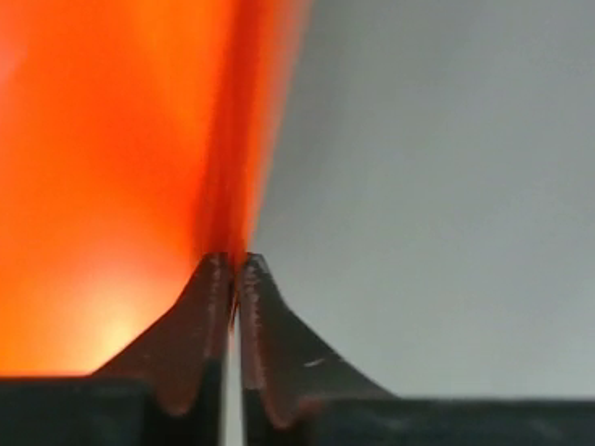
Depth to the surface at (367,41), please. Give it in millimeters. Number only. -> 138
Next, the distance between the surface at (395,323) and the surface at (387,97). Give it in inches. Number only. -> 3.0
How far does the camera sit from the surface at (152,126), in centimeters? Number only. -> 13.3
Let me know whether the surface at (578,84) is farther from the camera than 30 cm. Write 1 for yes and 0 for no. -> 0
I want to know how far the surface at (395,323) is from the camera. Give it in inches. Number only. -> 7.6
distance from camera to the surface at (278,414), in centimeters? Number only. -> 4.2
